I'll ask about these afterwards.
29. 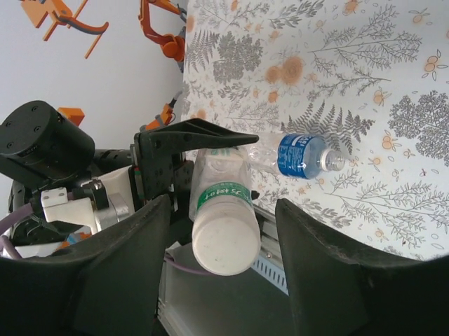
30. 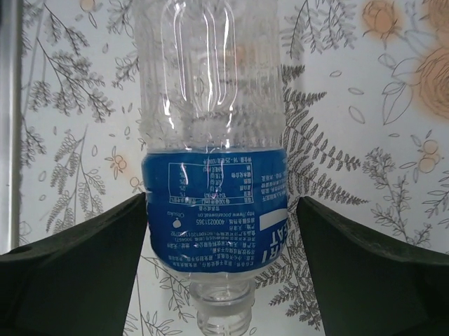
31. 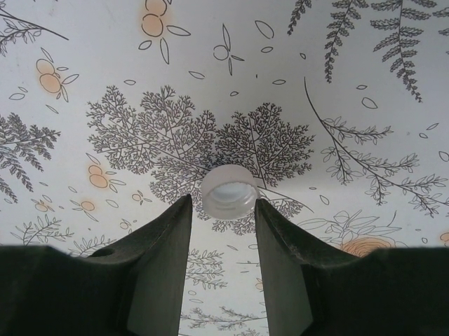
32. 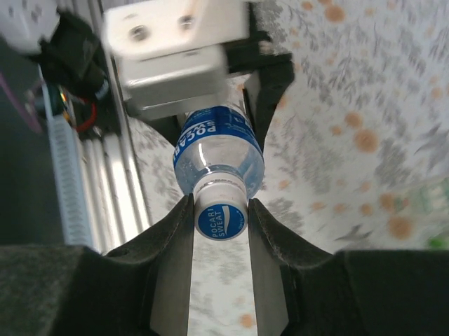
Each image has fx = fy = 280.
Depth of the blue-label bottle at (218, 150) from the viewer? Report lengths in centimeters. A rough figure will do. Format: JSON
{"estimate_cm": 17}
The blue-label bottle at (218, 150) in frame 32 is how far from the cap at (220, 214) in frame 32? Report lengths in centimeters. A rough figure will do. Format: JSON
{"estimate_cm": 4}
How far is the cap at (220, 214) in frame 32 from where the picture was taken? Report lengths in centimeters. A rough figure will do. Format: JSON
{"estimate_cm": 14}
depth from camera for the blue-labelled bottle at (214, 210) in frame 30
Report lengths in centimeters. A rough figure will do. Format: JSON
{"estimate_cm": 10}
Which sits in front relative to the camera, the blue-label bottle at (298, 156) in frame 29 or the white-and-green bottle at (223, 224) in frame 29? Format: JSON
{"estimate": "white-and-green bottle"}
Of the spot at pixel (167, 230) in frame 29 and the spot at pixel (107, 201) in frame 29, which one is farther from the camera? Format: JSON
{"estimate": "spot at pixel (107, 201) in frame 29"}
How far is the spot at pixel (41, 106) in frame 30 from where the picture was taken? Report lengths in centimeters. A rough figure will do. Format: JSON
{"estimate_cm": 17}
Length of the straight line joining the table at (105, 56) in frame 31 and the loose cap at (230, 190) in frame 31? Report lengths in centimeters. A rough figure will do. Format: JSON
{"estimate_cm": 9}
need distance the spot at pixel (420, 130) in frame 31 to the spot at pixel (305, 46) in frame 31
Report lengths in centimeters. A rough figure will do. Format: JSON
{"estimate_cm": 7}
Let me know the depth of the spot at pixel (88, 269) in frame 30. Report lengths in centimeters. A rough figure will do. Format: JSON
{"estimate_cm": 9}
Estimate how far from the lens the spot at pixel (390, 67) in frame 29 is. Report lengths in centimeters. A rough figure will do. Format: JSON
{"estimate_cm": 34}
